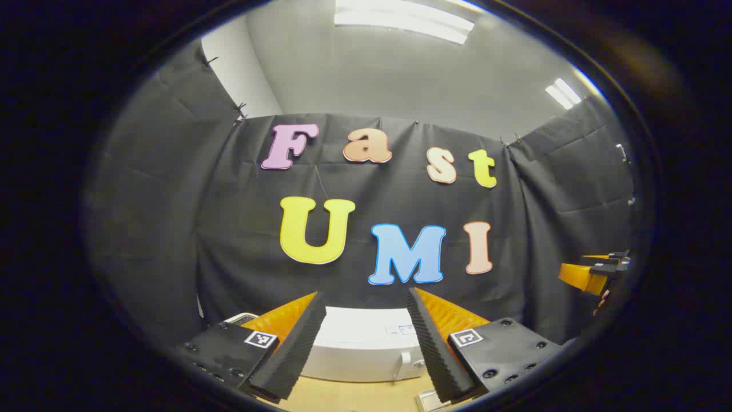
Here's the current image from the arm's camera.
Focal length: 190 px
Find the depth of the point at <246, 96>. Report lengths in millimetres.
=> I'd say 1348 millimetres.
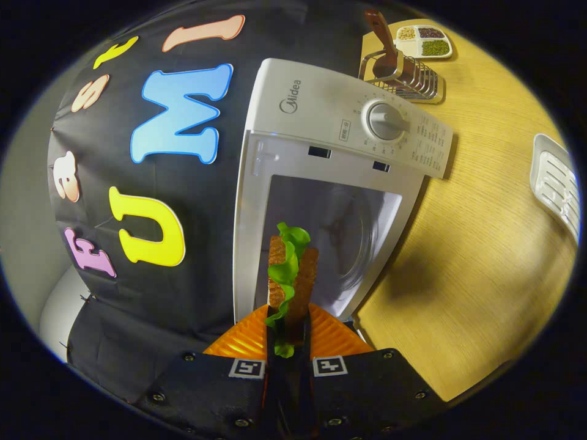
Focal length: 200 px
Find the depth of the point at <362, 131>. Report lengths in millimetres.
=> I'd say 143 millimetres.
